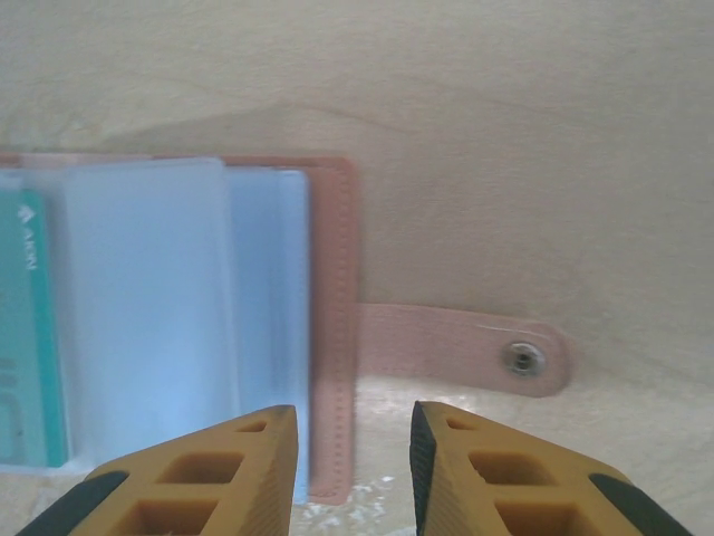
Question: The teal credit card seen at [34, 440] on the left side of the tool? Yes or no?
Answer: Yes

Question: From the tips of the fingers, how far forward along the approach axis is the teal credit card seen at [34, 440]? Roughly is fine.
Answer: 0.03 meters more.

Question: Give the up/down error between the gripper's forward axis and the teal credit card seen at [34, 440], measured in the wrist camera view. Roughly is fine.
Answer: 0.04 meters down.

